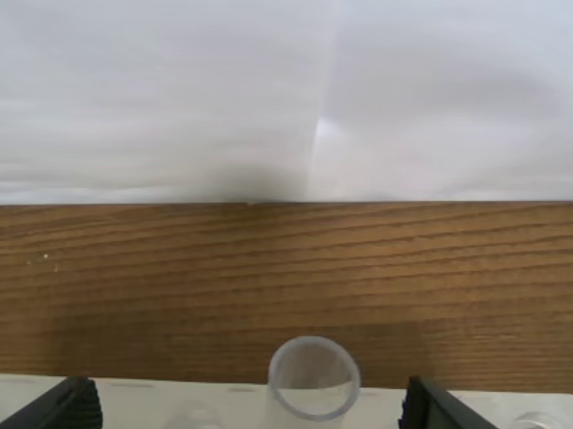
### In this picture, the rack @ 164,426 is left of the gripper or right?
Left.

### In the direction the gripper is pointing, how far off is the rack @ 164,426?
Roughly 0.9cm.

